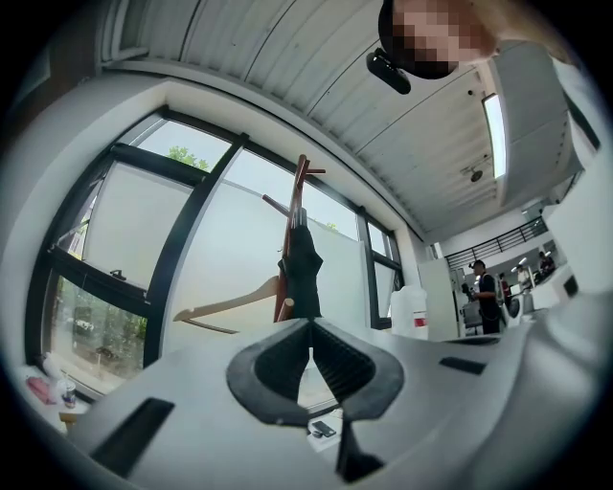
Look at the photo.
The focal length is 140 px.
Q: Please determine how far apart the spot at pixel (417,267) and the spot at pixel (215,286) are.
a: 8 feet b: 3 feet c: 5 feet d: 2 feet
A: a
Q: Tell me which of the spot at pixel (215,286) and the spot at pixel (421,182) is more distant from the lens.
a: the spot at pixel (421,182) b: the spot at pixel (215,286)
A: a
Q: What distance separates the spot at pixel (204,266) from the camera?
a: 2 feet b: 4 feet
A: a
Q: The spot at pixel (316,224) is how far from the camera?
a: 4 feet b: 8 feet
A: a
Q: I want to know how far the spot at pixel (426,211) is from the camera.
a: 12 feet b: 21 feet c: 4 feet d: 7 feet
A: d
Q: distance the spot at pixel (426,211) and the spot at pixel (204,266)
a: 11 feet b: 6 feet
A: a
